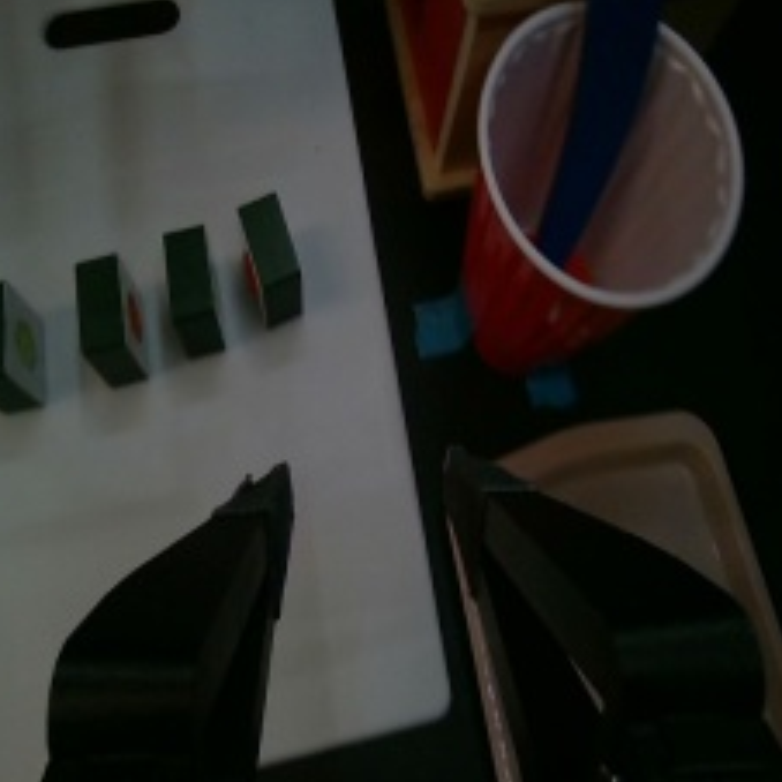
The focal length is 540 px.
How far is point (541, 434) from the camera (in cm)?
28.5
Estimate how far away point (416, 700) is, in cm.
25.5
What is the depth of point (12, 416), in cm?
27.8
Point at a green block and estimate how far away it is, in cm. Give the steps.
Location: (192, 278)
Opposite edges: (171, 295), (212, 288)
Span in the image = sqrt((212 - 171)^2 + (295 - 288)^2) = 42 px
Actual span: about 2.0 cm
Depth = focal length * actual span / span in the image = 540 * 2.0 / 42 = 25.7 cm
